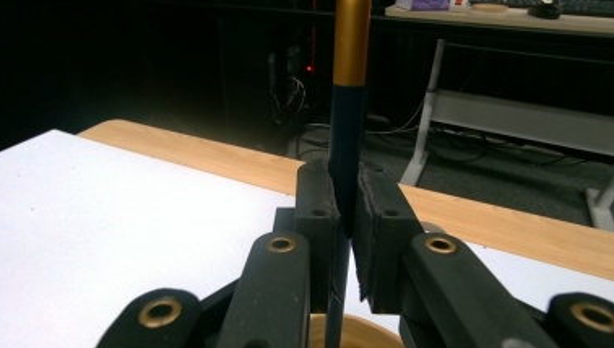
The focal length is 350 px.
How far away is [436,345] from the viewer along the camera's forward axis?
6.3cm

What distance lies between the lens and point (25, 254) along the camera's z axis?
0.319 meters

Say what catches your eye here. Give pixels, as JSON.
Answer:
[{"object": "gold band", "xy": [351, 31]}]

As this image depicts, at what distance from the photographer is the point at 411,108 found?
5.548ft

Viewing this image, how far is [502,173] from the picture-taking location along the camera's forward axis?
67.82 inches

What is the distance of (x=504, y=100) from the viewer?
140.2 centimetres

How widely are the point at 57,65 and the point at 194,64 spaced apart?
455mm

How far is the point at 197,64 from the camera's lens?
4.612 feet

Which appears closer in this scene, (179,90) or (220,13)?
(220,13)

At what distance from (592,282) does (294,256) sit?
0.320 m

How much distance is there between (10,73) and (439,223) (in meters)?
1.272

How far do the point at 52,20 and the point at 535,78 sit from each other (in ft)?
5.526

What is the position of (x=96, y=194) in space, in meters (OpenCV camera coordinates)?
(-0.236, 0.023, 0.396)

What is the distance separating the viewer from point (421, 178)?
1.694 m

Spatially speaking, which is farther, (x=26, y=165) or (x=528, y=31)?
(x=528, y=31)

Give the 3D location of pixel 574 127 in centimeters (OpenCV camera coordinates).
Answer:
(101.8, -17.6, 132.7)

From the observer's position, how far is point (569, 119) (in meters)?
1.322

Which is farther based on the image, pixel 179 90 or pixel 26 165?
pixel 179 90
